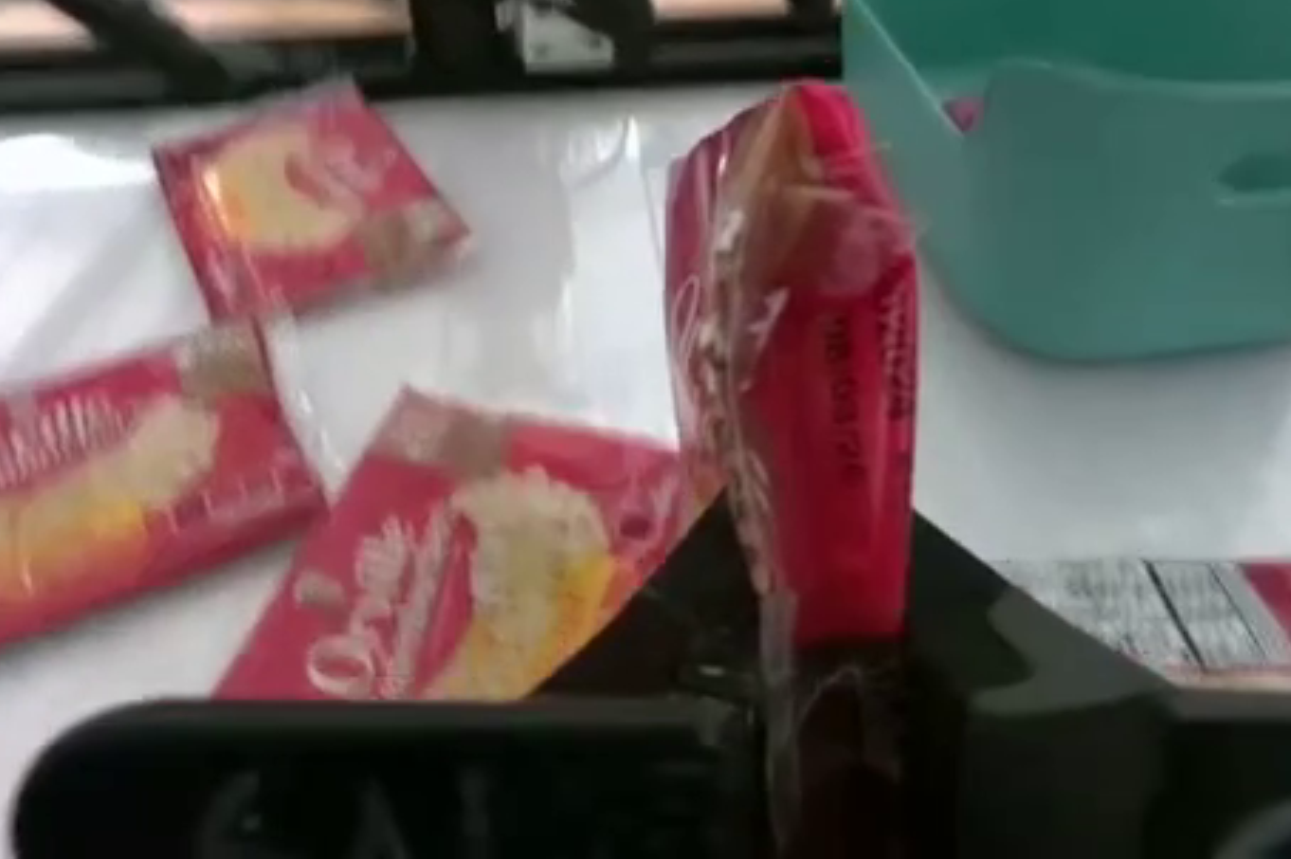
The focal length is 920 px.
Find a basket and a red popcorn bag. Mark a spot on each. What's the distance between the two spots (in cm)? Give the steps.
Basket: pixel (1133, 186), depth ≈ 28.2 cm
Red popcorn bag: pixel (311, 214), depth ≈ 39.3 cm
Gap in the image plane ≈ 29.9 cm
Depth gap = 39.3 - 28.2 = 11.1 cm
Distance = √(gap in the image plane² + depth gap²) = √(29.9² + 11.1²) = 31.9 cm
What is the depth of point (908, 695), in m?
0.067
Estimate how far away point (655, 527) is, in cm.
27.2
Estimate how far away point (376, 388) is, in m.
0.329
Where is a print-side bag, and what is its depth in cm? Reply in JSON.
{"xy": [786, 251], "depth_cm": 7.3}
